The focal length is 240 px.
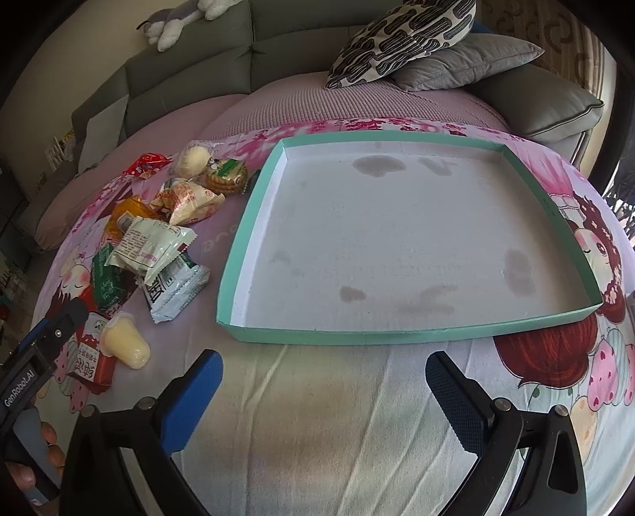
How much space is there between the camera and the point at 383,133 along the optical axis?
0.24 m

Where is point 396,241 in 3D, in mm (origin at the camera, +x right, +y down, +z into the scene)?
(59, -31, 184)

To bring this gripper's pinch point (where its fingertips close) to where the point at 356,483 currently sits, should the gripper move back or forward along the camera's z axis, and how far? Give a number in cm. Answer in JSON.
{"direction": "back", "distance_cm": 2.9}

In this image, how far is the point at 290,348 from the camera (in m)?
0.15

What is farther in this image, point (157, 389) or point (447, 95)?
point (447, 95)

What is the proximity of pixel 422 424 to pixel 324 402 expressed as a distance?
5.9 centimetres

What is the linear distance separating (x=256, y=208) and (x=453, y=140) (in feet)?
0.80

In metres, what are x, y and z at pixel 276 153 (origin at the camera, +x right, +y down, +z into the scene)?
(-0.051, -0.142, 0.244)

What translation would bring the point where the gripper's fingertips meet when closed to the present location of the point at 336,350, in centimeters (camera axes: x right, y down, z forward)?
(0.8, 0.7, 1.8)

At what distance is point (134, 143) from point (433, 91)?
3.295ft

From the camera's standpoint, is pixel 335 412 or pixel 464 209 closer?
pixel 335 412

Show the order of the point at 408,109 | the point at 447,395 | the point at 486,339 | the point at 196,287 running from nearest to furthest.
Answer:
the point at 447,395 → the point at 486,339 → the point at 196,287 → the point at 408,109

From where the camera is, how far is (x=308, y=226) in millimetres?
205

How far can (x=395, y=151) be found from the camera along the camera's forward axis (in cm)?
25.3

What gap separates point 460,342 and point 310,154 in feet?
0.83

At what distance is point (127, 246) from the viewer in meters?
0.17

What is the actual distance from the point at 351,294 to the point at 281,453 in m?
0.11

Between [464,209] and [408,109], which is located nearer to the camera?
[464,209]

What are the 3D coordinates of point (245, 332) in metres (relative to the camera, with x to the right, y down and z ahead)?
(-0.045, 0.030, 0.136)

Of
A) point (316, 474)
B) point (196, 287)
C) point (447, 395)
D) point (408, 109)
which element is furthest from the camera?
point (408, 109)

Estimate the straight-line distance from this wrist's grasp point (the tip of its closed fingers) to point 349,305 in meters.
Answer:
0.04

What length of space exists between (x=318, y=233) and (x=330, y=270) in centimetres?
3.9

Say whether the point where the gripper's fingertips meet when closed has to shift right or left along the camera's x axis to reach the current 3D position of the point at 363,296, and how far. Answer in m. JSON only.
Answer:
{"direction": "right", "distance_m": 0.027}

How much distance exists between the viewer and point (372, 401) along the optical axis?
0.13 meters

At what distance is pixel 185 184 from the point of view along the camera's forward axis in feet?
0.71

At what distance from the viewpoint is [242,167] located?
0.807 feet

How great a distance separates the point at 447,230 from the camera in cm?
18.3
